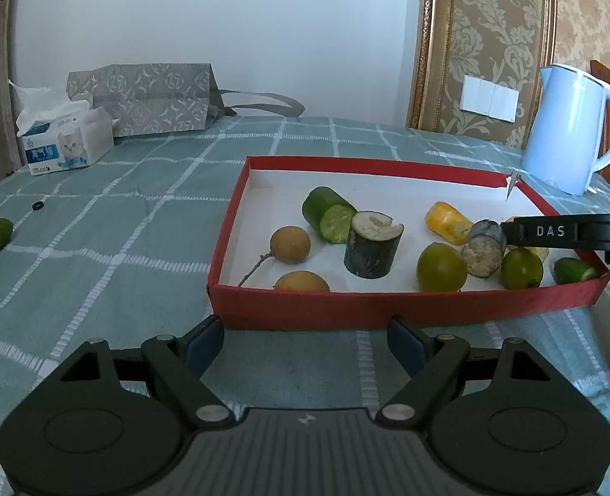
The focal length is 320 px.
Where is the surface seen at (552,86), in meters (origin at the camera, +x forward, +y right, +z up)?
(0.383, 0.447, 0.291)

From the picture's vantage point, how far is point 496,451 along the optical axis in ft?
0.139

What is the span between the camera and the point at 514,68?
574 mm

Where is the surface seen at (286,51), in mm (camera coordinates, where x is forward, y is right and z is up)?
(661, -45, 474)

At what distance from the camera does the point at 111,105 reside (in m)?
0.426

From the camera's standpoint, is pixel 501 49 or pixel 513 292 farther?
pixel 501 49

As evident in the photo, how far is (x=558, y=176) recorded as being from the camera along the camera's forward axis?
0.422 metres

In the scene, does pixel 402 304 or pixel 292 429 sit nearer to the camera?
pixel 292 429

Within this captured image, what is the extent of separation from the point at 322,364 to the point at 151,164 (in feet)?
1.122

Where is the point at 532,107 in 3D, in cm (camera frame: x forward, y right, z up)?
(62.4, 60.9, 37.4)

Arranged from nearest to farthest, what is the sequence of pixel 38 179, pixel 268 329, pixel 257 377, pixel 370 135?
pixel 257 377
pixel 268 329
pixel 38 179
pixel 370 135

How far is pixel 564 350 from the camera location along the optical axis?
15.6 cm

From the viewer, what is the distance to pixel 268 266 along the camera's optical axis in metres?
0.215

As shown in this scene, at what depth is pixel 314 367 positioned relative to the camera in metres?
0.154

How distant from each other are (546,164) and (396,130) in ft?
0.997

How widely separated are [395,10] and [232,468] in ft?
2.817

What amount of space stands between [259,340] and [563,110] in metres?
0.602

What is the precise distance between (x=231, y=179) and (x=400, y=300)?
24.7 centimetres

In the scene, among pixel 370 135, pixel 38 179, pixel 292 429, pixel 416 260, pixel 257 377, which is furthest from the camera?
pixel 370 135

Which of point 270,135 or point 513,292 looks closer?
point 513,292

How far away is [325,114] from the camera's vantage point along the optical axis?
750 millimetres

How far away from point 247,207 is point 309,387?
0.176 metres

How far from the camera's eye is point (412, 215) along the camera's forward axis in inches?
11.09
